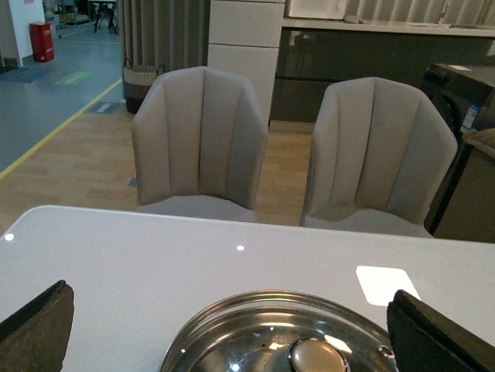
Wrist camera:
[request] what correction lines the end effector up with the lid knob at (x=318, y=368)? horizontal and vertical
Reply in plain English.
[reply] Needs 8.1 cm right and 16.2 cm down to point at the lid knob at (x=318, y=368).
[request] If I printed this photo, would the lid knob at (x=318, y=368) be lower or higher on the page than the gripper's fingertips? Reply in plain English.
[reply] In the photo, the lid knob at (x=318, y=368) appears lower than the gripper's fingertips.
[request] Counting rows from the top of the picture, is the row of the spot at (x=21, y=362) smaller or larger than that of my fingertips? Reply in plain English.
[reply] The row number is larger for the spot at (x=21, y=362).
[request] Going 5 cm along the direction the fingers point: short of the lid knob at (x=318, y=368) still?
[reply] Yes
